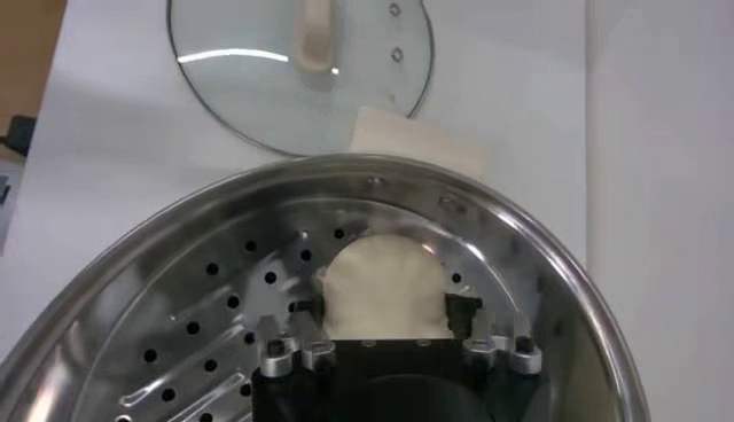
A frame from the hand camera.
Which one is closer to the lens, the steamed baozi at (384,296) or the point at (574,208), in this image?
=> the steamed baozi at (384,296)
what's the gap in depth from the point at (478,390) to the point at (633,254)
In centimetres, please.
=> 27.9 centimeters
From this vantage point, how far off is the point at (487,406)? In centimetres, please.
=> 13.4 centimeters
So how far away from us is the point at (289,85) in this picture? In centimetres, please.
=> 39.9 centimeters
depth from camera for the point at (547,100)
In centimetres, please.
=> 48.0 centimeters
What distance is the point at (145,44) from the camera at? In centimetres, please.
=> 37.2 centimeters
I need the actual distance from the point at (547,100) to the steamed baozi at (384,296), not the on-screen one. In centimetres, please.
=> 39.1 centimeters
